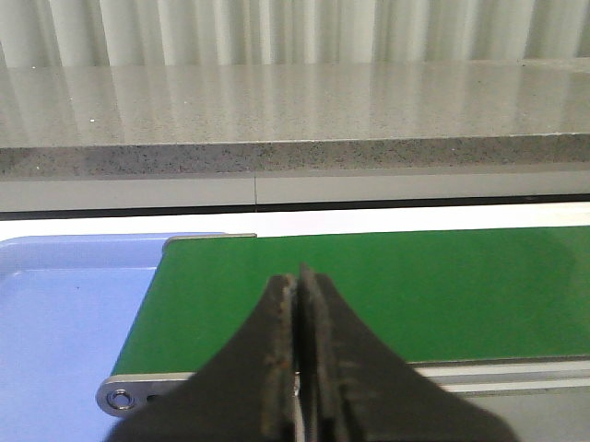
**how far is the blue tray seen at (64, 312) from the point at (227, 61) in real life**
Around 0.76 m

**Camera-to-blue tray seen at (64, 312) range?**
Around 0.40 m

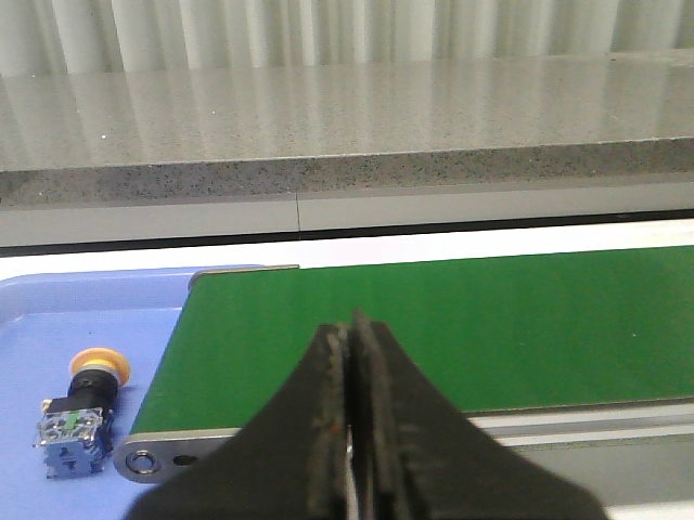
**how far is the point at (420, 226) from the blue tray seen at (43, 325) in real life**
Around 0.37 m

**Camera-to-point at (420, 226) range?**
Around 0.59 m

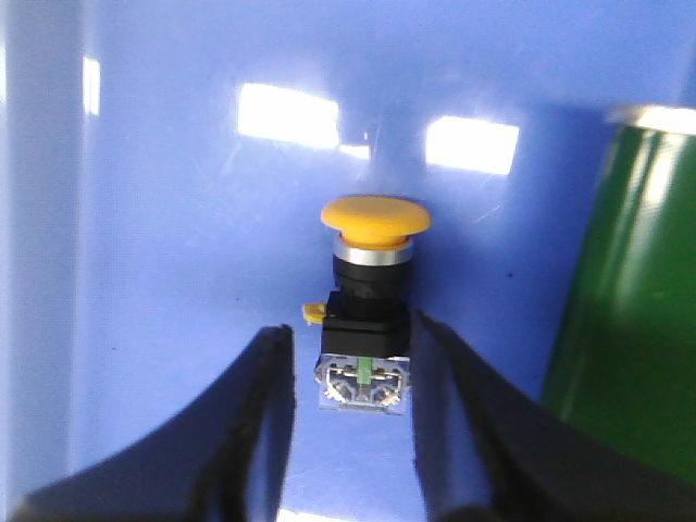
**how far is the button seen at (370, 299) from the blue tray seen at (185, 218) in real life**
Around 0.08 m

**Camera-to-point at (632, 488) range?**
Around 0.06 m

